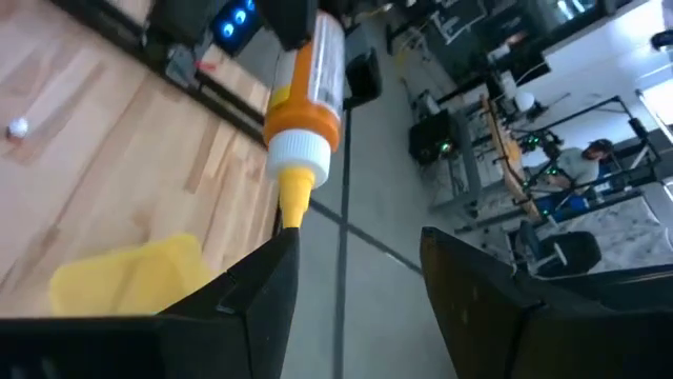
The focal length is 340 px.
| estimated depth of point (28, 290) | 0.41 m |
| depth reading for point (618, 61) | 3.81 m |
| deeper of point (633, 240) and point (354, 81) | Point (633, 240) |
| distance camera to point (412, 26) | 4.73 m |
